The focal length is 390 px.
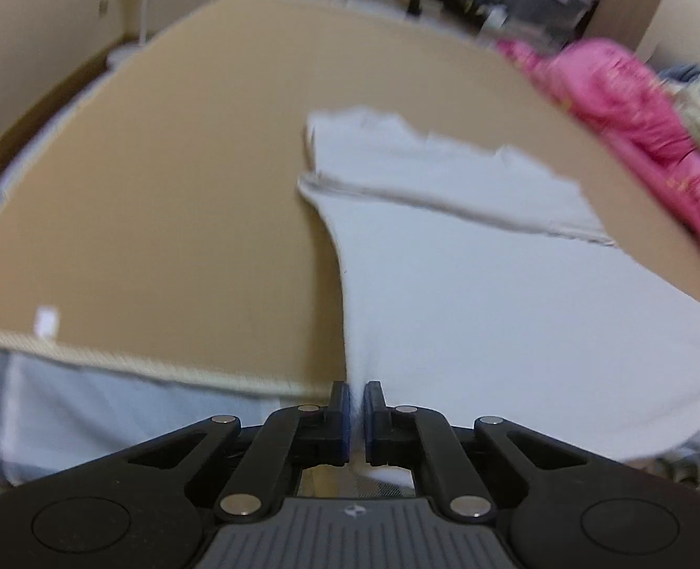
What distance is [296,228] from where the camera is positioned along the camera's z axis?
38.9cm

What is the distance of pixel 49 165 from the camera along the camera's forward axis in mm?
368

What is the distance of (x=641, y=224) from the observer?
27.72 inches

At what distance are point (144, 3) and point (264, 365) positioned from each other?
6.708 feet

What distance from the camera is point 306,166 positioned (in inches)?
18.28

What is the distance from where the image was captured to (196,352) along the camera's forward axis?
0.912 ft

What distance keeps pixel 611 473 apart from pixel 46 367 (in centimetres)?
33.8

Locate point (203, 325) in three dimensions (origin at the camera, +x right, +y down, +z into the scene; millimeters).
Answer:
(-116, 32, 295)

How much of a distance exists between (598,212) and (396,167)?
0.460 m

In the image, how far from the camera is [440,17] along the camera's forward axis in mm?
1755

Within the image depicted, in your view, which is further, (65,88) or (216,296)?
(65,88)

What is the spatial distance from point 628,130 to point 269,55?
1100 mm

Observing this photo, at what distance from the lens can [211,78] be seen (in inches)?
23.11

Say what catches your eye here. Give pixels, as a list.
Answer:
- white garment (501, 324)

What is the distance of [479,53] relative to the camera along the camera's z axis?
4.177ft

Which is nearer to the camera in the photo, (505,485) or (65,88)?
(505,485)

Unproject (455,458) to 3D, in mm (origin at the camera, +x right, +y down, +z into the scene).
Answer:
(23, 38, 77)

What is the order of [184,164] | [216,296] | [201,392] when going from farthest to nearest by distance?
[184,164]
[216,296]
[201,392]
